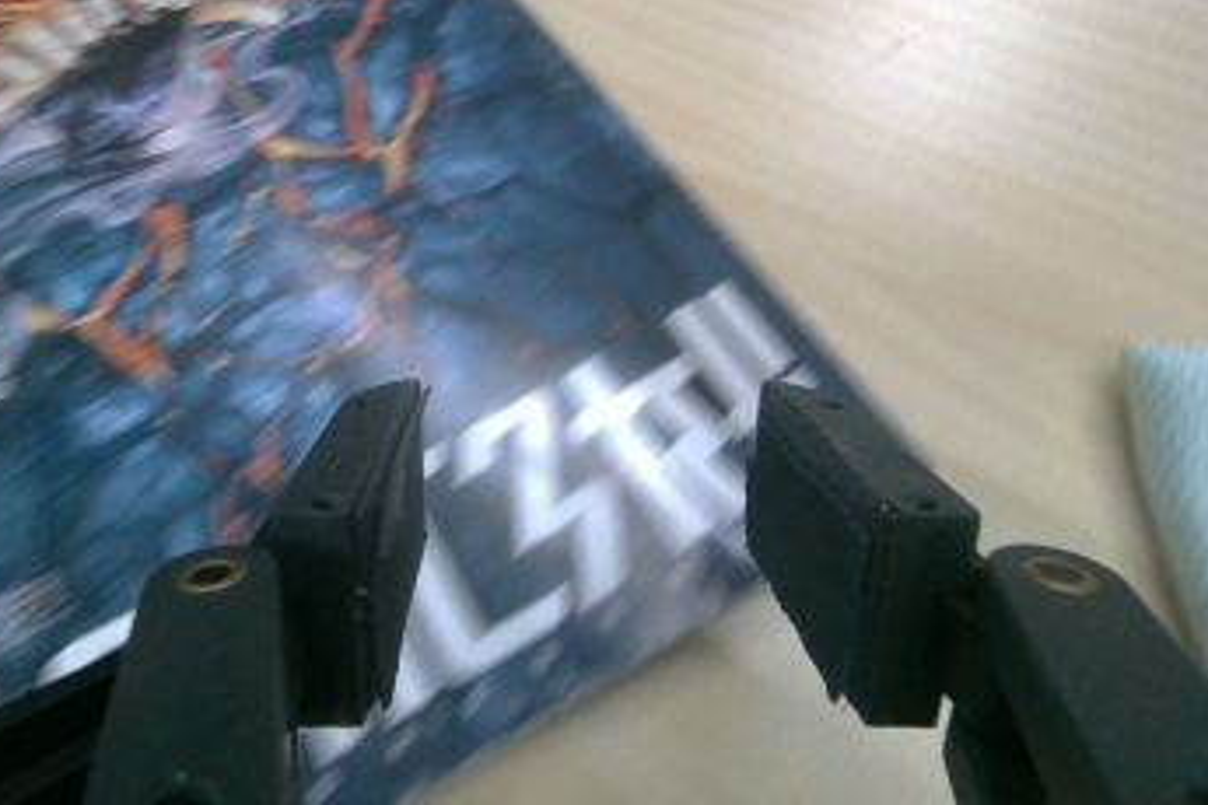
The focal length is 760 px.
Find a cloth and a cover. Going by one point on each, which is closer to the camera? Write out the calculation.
Cloth: at (1195, 383), depth ~ 13.8 cm
Cover: at (197, 194), depth ~ 18.1 cm
Comparison: 13.8 < 18.1
Closer to the camera: cloth
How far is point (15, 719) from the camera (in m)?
0.059
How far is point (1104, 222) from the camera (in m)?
0.166
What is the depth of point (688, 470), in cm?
14.8
